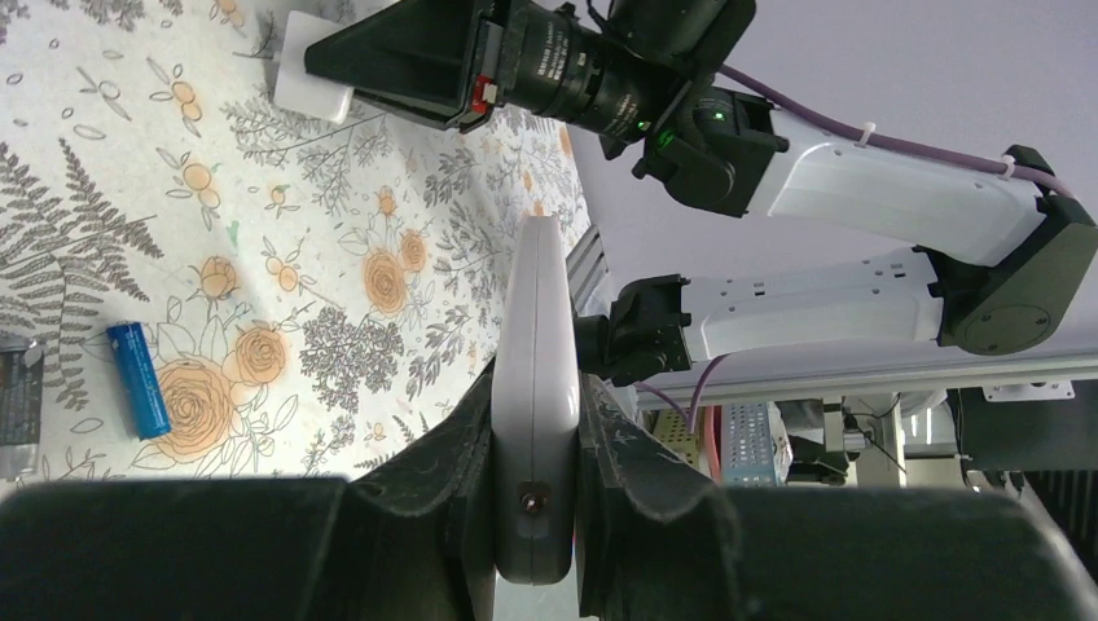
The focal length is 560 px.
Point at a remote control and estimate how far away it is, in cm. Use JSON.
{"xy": [534, 325], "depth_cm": 12.5}
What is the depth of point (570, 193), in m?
0.738
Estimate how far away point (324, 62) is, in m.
0.278
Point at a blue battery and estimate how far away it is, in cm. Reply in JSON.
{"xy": [139, 378], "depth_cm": 19.7}
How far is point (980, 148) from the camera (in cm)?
65.6
